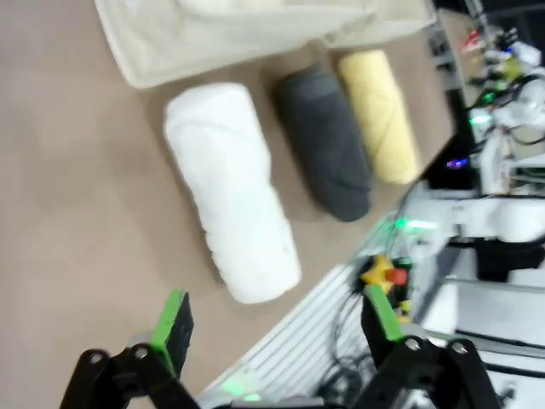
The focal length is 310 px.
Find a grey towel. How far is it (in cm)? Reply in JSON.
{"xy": [315, 111], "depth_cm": 34.4}
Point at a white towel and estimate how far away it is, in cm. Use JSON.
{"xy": [213, 129], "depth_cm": 24.4}
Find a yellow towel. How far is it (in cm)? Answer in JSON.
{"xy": [373, 89], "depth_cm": 44.1}
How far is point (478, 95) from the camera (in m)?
1.720
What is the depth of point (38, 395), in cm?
19.6
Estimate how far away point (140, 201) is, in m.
0.276
